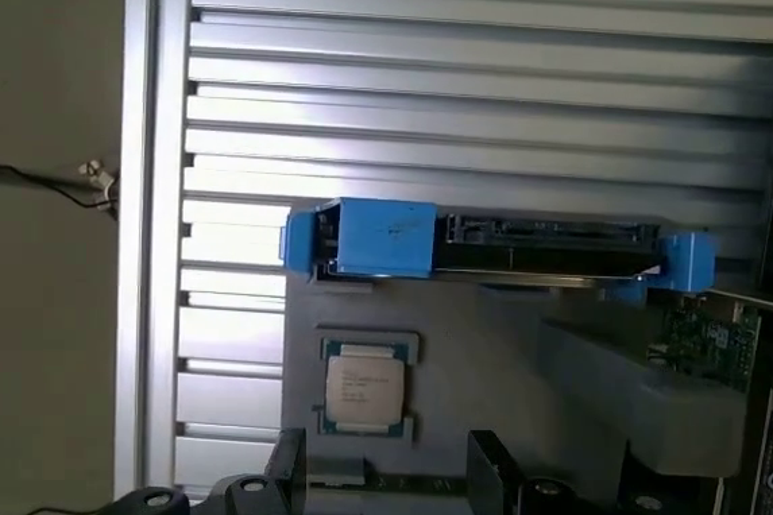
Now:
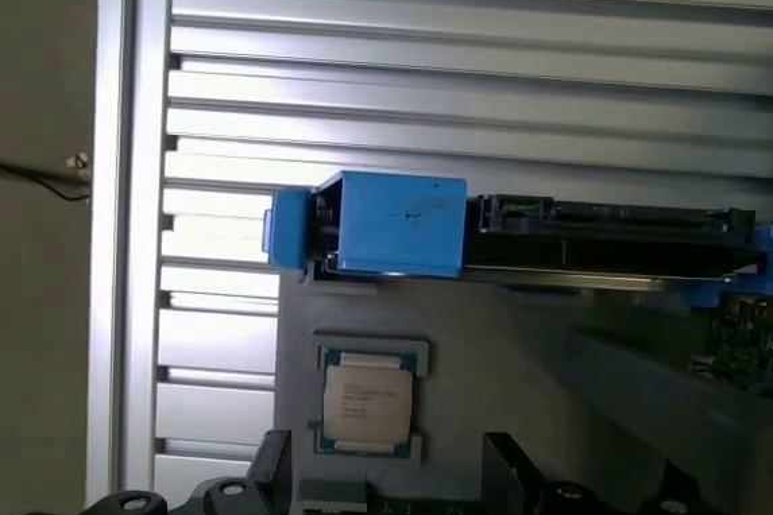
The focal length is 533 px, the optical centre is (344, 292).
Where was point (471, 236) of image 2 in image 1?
[440, 246]
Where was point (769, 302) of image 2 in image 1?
[707, 297]
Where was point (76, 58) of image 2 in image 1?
[83, 67]
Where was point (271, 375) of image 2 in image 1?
[280, 365]
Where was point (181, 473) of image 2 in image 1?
[199, 454]
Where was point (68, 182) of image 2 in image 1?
[81, 188]
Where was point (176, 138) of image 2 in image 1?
[193, 155]
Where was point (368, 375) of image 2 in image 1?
[365, 364]
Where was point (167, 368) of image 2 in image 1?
[187, 360]
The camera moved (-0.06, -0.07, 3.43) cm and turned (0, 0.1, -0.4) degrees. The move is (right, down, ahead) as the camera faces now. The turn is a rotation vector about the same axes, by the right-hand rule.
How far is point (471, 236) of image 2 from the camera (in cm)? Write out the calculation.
In image 1: (440, 246)
Lens distortion: small
Without the rotation = (440, 246) rotated by (0, -0.1, 0.4) degrees = (439, 247)
Parallax in x = 439 - 471 = -32 px
Pixels from centre = 439 - 344 = 95 px
Depth = (focal length * move right - pixels from centre * move ahead) / parallax = (533 * (-0.06) - 95 * 3.43) / (-32) = (-31.98 - 325.85) / (-32) = -357.83 / (-32) = 11.2 cm
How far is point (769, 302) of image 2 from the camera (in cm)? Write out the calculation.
In image 1: (707, 297)
Lens distortion: small
Without the rotation = (707, 297) rotated by (0, -0.1, 0.4) degrees = (706, 300)
Parallax in x = 706 - 769 = -63 px
Pixels from centre = 706 - 344 = 362 px
Depth = (focal length * move right - pixels from centre * move ahead) / parallax = (533 * (-0.06) - 362 * 3.43) / (-63) = (-31.98 - 1241.66) / (-63) = -1273.64 / (-63) = 20.2 cm
